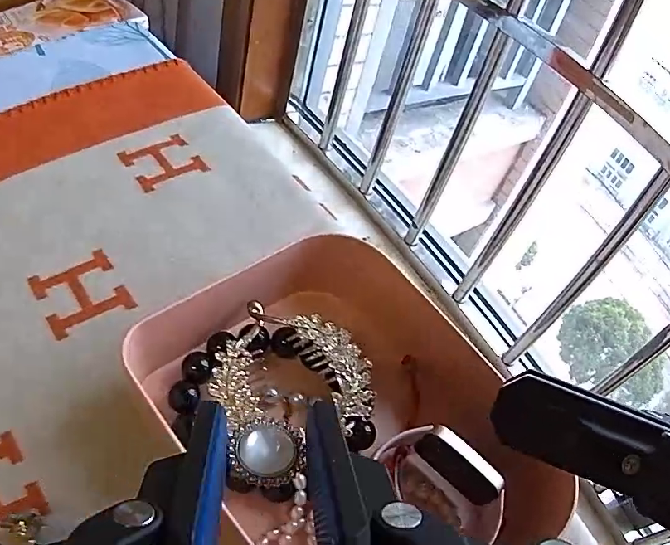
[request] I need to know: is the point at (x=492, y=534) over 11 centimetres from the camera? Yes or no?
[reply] Yes
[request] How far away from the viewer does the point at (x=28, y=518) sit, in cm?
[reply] Close to 16.6 centimetres.
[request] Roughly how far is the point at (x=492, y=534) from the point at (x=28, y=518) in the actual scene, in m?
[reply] Estimated: 0.195 metres.
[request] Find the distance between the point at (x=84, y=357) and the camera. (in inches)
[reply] I'd estimate 8.7 inches.
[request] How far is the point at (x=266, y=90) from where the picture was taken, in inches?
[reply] Around 34.7 inches.
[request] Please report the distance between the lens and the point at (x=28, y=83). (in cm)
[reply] Roughly 33.7 centimetres from the viewpoint.
